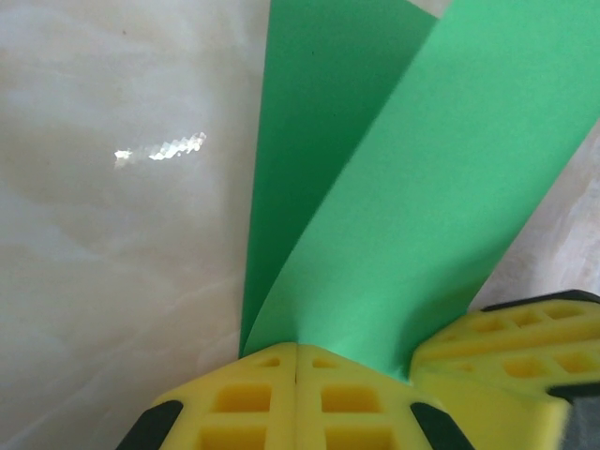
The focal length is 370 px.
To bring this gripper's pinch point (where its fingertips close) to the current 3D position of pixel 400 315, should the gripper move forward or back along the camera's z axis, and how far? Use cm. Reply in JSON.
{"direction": "forward", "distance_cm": 1.9}

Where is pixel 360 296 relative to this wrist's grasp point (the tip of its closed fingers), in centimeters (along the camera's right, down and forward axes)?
(1.7, -1.6, 0.6)

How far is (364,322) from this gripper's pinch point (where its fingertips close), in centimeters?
2.3

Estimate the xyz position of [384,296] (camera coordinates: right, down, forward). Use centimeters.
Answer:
(2.6, 2.0, 10.6)

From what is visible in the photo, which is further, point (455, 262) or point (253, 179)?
point (455, 262)

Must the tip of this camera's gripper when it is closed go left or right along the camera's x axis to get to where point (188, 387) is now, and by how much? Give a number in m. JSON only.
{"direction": "left", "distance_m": 0.021}

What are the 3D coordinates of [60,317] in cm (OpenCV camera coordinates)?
(-4.0, 1.5, 6.2)

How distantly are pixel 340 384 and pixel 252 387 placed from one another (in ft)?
0.057

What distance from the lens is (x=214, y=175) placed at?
0.073 meters

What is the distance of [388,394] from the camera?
0.220ft

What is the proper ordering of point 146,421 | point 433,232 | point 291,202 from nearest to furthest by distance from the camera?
point 146,421
point 291,202
point 433,232

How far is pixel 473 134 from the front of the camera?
10.4 centimetres

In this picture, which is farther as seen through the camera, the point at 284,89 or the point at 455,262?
the point at 455,262

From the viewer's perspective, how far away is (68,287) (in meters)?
0.062

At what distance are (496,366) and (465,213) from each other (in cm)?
4.5

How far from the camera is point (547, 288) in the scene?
18.9cm

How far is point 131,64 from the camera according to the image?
6.1 cm

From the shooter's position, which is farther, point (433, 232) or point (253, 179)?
point (433, 232)

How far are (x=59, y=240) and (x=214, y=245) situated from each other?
0.090 feet

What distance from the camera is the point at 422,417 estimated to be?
0.197ft

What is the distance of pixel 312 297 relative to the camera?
0.296 feet

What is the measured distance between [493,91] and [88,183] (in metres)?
0.102

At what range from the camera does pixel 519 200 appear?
5.24 inches

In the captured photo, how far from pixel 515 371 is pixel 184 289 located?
0.083 m

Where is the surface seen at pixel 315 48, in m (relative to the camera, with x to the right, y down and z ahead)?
(0.004, -0.037, 0.076)

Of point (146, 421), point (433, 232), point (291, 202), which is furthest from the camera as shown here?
point (433, 232)

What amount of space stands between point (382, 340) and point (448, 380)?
2.1cm
